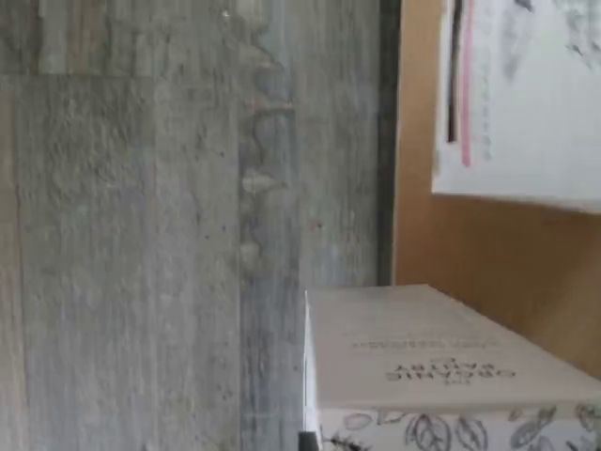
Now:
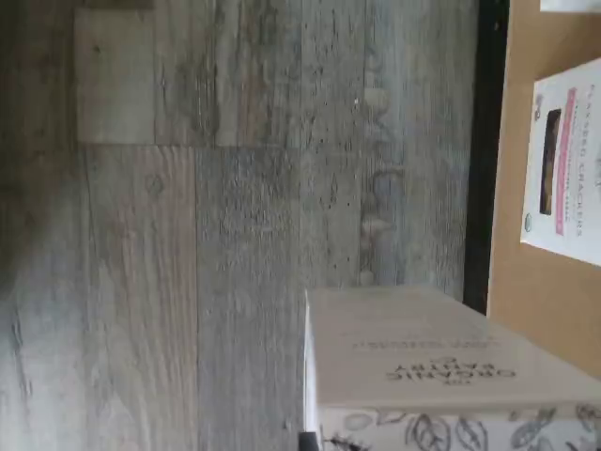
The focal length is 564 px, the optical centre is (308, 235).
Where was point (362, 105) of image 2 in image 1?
[234, 20]
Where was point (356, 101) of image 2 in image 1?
[226, 15]
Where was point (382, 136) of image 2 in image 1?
[263, 63]
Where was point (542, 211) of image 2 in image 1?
[450, 140]
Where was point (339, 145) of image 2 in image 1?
[206, 74]
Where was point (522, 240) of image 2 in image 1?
[434, 190]
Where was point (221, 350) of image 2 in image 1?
[55, 350]
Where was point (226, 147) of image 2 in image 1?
[53, 74]
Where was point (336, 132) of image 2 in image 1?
[201, 57]
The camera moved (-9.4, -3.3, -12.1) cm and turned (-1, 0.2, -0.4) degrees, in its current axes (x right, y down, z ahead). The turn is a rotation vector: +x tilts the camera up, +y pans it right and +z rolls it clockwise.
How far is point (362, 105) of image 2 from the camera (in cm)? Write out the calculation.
Match in image 1: (234, 20)
Lens distortion: small
With the camera's turn undone = (234, 20) rotated by (1, -0.2, 0.4) degrees = (233, 8)
Parallax in x = 233 - 362 = -129 px
Pixels from centre = 233 - 308 = -75 px
Depth = (focal length * move right - pixels from centre * move ahead) / parallax = (564 * (-9.4) - (-75) * (-12.1)) / (-129) = (-5301.6 - 907.5) / (-129) = -6209.1 / (-129) = 48.1 cm
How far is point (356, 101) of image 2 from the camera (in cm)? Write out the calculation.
Match in image 1: (226, 15)
Lens distortion: small
With the camera's turn undone = (226, 15) rotated by (1, -0.2, 0.4) degrees = (225, 3)
Parallax in x = 225 - 356 = -131 px
Pixels from centre = 225 - 308 = -83 px
Depth = (focal length * move right - pixels from centre * move ahead) / parallax = (564 * (-9.4) - (-83) * (-12.1)) / (-131) = (-5301.6 - 1004.3) / (-131) = -6305.9 / (-131) = 48.1 cm
